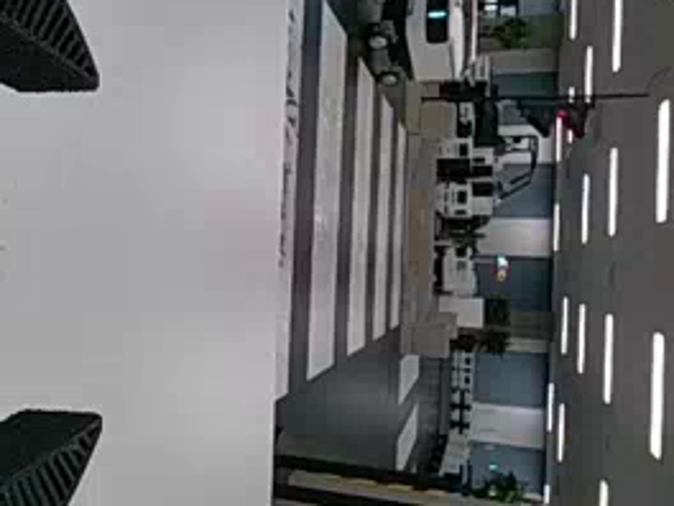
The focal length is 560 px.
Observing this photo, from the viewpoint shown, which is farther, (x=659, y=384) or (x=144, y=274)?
(x=659, y=384)

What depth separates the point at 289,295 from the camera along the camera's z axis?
2862mm

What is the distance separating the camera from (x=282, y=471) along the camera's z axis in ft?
8.944

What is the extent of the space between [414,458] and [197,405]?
8471mm

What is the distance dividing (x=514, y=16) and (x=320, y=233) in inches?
427.55

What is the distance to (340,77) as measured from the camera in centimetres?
367.7

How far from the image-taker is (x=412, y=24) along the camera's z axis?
4.174 meters

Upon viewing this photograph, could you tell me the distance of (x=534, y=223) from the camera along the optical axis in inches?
489.44

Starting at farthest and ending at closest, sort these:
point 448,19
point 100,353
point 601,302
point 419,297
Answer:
point 601,302, point 419,297, point 448,19, point 100,353

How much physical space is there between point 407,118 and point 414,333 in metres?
2.507

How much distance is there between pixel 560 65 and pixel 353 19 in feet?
31.006

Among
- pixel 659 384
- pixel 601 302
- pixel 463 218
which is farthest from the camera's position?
pixel 463 218

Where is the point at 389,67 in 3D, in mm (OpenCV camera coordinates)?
(432, -1559, 4679)

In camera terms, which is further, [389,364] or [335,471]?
[389,364]

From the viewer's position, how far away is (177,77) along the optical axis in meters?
0.419

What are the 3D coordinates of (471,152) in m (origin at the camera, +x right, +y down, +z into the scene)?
(2.174, -1.654, 9.199)

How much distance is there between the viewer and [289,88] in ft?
9.033

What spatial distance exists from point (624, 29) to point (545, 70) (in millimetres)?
4435

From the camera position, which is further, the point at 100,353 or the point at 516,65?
the point at 516,65

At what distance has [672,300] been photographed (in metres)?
5.443

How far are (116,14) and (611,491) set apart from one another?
28.497 feet

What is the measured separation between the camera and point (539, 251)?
1239.9 cm

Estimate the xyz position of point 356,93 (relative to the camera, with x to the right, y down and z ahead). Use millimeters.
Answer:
(135, -1184, 4112)
